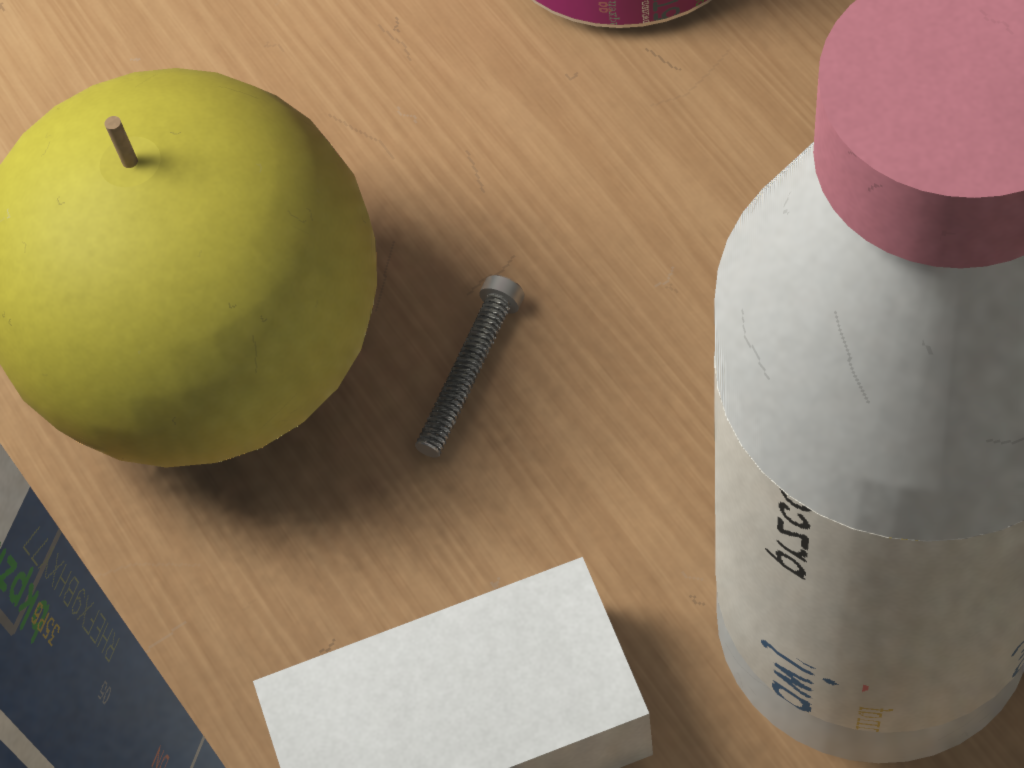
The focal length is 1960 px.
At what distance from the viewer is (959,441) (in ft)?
0.729

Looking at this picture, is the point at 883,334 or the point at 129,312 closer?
the point at 883,334

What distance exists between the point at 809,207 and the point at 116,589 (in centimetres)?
16.8

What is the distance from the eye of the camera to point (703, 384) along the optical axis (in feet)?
1.146

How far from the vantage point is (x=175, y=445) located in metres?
0.319

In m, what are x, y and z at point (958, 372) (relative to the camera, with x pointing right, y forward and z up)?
(0.049, 0.216, 0.001)

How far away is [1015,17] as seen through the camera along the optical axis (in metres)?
0.204

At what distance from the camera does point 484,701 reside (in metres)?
0.303

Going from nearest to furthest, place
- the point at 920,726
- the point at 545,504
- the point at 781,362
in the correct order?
the point at 781,362 < the point at 920,726 < the point at 545,504

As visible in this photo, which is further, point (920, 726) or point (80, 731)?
point (920, 726)

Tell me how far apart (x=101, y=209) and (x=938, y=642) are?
0.465 feet

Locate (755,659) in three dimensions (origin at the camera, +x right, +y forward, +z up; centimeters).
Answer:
(3.7, 30.1, -4.2)

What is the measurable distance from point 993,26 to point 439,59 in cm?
19.9

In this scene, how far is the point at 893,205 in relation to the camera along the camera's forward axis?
199mm

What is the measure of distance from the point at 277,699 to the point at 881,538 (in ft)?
0.360

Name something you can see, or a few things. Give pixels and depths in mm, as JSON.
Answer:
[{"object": "bolt", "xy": [469, 361], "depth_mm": 349}]

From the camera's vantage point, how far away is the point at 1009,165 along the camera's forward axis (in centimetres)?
19.5

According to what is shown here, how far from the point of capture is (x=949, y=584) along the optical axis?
0.822 ft
